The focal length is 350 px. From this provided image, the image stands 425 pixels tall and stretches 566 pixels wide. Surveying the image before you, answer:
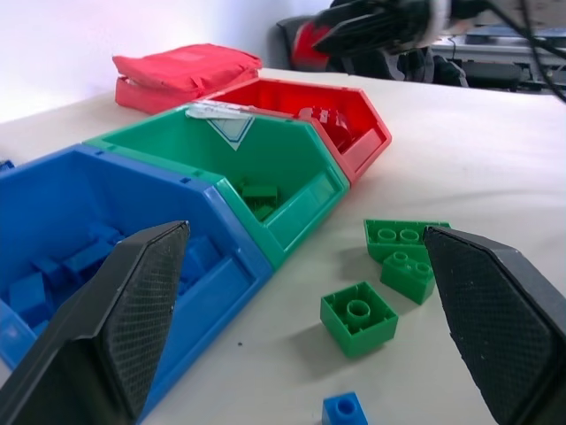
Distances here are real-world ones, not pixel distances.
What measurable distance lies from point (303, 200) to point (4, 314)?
0.601 feet

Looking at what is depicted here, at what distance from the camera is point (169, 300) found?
0.085 metres

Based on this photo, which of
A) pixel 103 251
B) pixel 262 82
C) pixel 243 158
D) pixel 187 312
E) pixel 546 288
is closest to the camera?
pixel 546 288

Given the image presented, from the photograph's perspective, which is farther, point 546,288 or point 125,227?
point 125,227

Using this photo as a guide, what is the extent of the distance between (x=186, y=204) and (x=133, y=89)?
0.458 meters

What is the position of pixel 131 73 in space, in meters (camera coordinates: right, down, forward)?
(-0.246, -0.229, 0.561)

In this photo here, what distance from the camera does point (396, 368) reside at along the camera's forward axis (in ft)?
0.604

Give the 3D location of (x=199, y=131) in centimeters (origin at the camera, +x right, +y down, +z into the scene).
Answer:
(-8.1, -8.0, 33.8)

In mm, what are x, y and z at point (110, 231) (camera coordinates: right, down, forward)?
(-129, 13, 258)

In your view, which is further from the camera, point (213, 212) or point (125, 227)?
point (125, 227)

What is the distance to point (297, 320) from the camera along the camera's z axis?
21.6 cm

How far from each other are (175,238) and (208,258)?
0.388 feet

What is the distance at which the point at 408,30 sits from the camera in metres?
0.274

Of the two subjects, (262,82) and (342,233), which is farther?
(262,82)

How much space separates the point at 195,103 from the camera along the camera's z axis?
1.132 ft

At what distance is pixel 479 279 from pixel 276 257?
14.8 cm

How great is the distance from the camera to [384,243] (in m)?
0.246

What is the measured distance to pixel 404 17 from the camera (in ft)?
0.882

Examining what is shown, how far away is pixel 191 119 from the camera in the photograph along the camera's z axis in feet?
1.099

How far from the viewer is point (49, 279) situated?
22.9 centimetres

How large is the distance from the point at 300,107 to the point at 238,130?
122 mm

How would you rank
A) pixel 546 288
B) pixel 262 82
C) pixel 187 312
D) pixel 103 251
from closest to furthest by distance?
pixel 546 288, pixel 187 312, pixel 103 251, pixel 262 82

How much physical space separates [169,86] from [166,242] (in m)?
0.509
